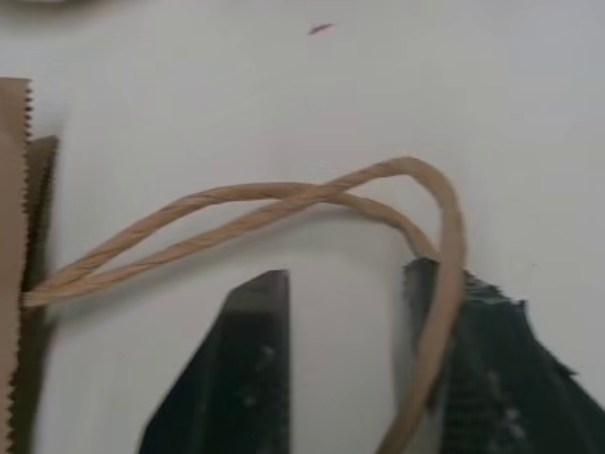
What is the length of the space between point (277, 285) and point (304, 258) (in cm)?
3.2

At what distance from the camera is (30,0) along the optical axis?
0.197m

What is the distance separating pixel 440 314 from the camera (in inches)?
3.01

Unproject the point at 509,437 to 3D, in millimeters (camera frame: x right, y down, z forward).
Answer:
(21, 22, 64)

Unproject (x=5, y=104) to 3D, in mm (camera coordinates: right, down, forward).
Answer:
(-65, -27, 139)

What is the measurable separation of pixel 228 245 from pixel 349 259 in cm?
2.4

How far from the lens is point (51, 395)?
11.9 cm

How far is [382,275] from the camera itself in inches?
4.42

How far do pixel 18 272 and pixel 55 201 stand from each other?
0.034m

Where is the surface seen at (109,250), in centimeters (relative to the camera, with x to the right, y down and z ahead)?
(-3.8, 0.5, 12.4)

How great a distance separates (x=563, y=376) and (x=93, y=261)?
90 mm

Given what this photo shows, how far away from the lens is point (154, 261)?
0.123 m

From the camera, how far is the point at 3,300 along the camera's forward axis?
116 millimetres

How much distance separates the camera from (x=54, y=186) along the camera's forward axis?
15.3cm

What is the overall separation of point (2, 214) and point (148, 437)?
3.01 inches

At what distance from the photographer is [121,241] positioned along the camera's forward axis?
124 millimetres

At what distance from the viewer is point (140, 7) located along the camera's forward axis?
191 mm

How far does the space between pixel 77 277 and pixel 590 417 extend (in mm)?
95
